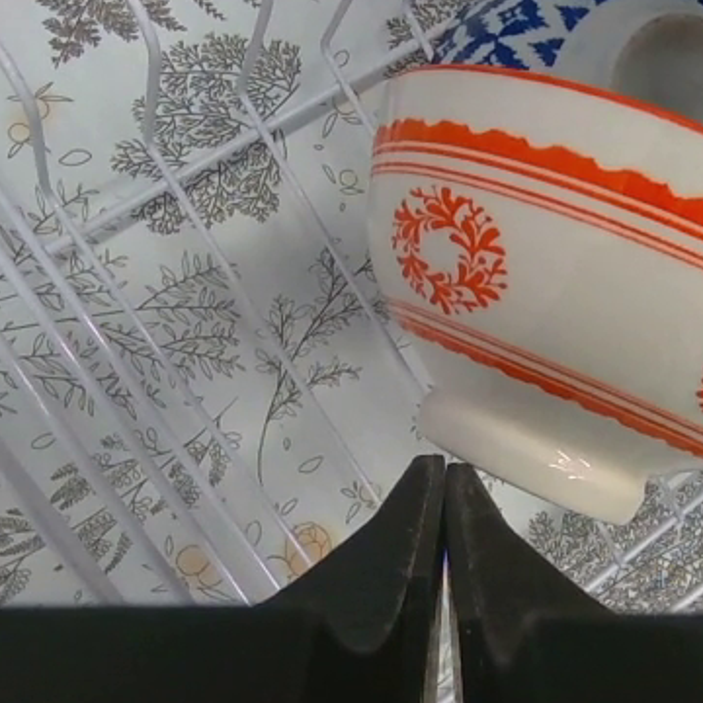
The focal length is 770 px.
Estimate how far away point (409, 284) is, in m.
0.137
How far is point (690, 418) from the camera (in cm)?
12.2
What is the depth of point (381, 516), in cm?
10.9
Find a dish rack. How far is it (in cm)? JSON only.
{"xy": [108, 450], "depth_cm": 24.8}
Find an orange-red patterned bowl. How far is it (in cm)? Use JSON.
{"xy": [620, 288], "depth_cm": 11.3}
